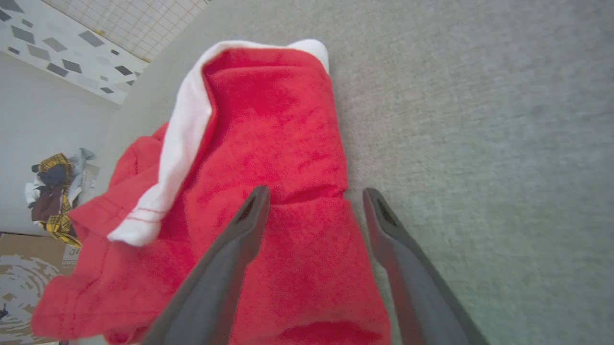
Prompt: Where in the image do you see a red cloth, and how far from the camera (in cm)?
Response: x=268, y=133, 13.2 cm

